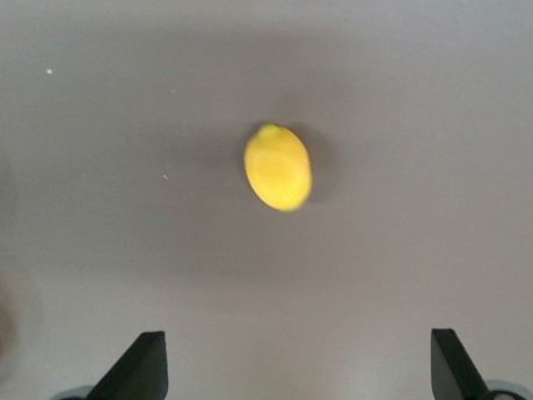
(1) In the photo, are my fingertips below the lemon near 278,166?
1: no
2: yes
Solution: 2
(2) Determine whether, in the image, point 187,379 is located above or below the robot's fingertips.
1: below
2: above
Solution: 1
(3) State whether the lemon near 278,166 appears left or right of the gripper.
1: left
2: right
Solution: 1
